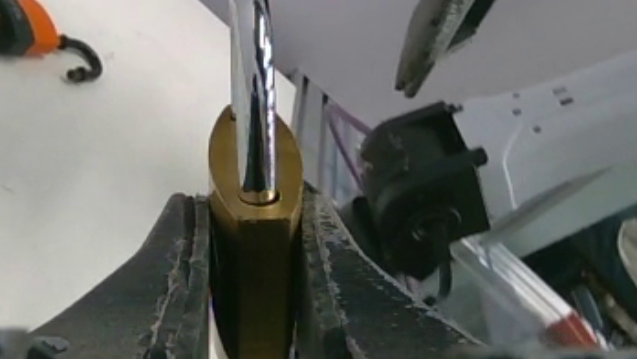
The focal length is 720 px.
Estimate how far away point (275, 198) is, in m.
0.12
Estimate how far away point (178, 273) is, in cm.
9.9
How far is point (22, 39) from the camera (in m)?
0.42
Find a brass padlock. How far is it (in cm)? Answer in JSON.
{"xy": [257, 173], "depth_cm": 11.5}
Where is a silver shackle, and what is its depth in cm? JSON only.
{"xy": [253, 72], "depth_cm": 11.3}
